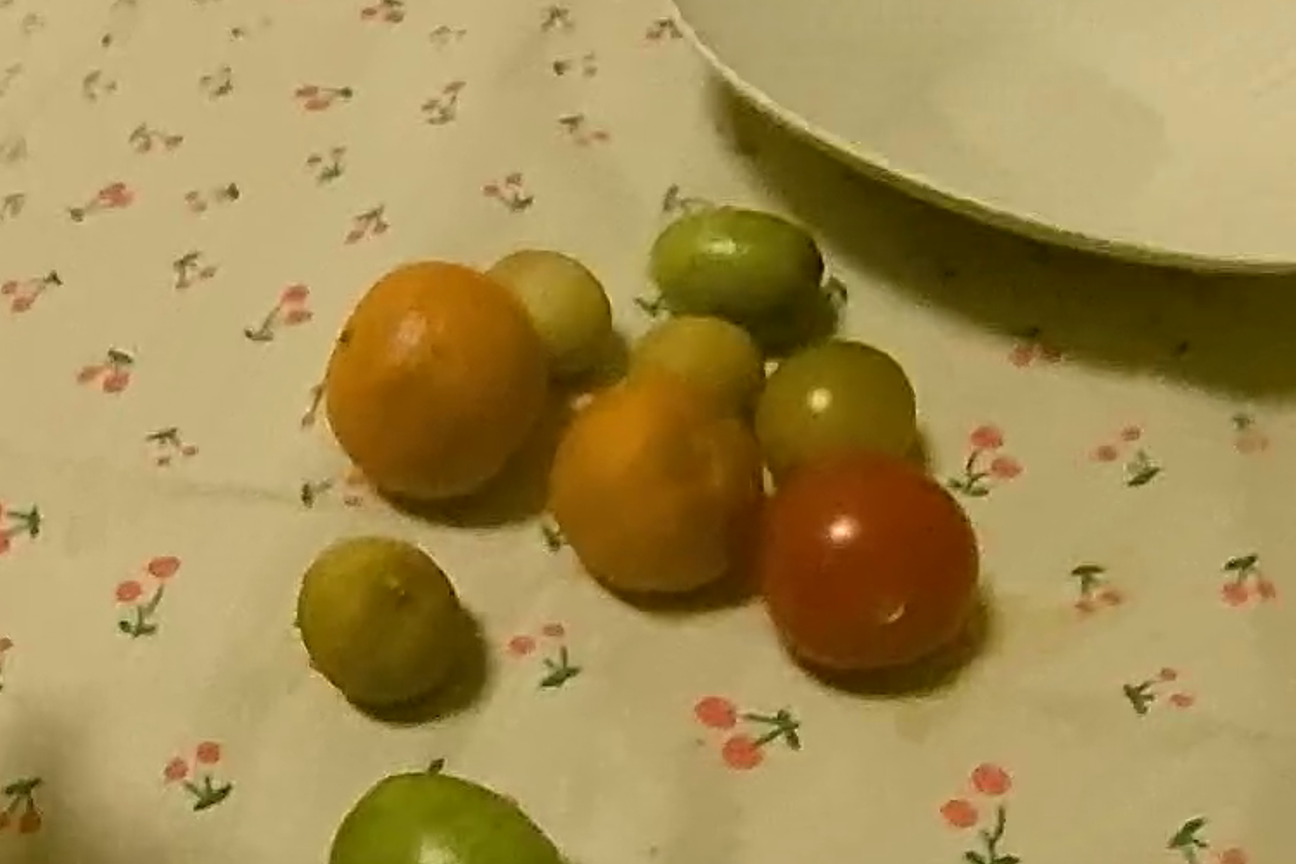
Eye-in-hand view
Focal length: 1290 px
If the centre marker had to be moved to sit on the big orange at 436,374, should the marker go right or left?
Left

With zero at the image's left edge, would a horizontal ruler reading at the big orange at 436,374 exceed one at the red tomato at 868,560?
No

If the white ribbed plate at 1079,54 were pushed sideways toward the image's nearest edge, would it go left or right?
Right

